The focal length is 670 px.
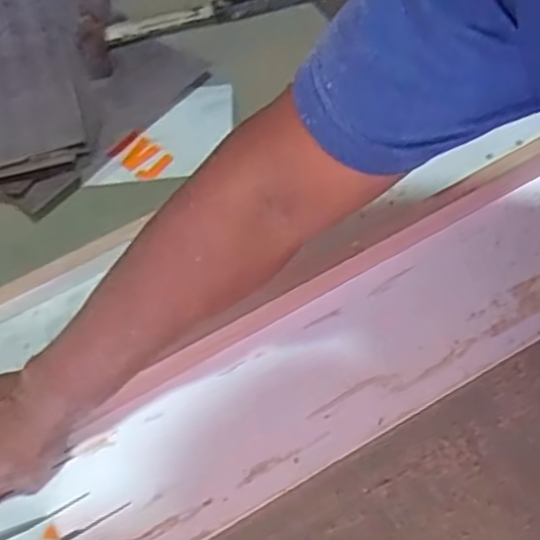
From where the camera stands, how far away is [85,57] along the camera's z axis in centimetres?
83.2

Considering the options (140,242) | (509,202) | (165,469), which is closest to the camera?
(140,242)

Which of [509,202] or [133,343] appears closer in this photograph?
[133,343]

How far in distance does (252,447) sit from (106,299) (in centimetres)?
19.2

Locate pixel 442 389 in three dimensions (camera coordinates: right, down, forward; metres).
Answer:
(0.150, 0.104, 0.569)

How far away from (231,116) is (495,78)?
19.90 inches

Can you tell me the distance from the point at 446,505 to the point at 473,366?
4.88 inches

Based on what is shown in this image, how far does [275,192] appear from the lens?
383mm

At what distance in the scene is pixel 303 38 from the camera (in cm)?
79.6

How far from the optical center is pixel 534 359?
575mm

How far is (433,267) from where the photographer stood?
0.635m

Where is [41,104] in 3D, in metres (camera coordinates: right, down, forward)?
(-0.265, -0.190, 0.833)

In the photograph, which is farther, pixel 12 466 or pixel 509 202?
pixel 509 202

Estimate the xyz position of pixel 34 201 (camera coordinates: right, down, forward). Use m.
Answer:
(-0.241, -0.069, 0.727)

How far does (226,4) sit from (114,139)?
0.742ft

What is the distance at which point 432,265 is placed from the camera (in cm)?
63.6

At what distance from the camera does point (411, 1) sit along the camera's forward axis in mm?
294

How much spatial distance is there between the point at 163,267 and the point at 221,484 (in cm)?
21.7

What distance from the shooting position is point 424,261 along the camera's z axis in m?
0.638

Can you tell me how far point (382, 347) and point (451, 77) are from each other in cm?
33.6

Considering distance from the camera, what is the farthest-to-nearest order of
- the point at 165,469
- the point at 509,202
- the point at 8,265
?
the point at 8,265 → the point at 509,202 → the point at 165,469

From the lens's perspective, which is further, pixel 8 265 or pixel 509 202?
pixel 8 265

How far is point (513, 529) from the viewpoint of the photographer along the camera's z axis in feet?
1.659
